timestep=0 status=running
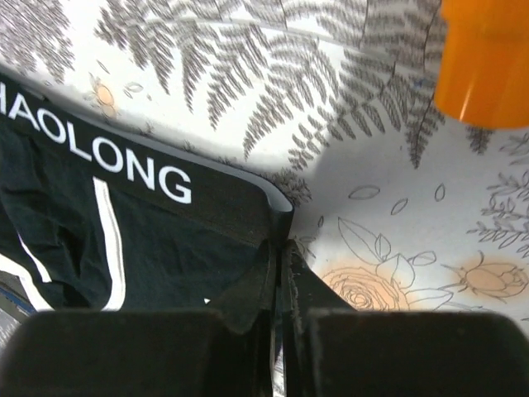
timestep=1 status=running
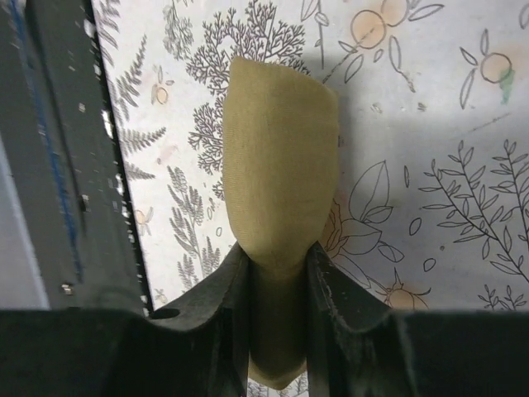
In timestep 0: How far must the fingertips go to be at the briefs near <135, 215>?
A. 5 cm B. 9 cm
B. 9 cm
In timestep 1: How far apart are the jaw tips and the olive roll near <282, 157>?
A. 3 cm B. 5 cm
B. 5 cm
